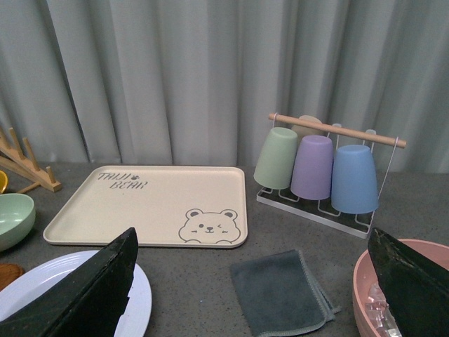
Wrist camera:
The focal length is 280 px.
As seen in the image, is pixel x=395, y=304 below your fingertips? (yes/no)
yes
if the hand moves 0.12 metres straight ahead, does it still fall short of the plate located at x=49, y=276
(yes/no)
yes
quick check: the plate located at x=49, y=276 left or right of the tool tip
left
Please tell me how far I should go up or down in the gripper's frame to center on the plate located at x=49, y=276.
0.272 metres down
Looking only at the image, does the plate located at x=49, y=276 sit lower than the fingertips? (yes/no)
yes
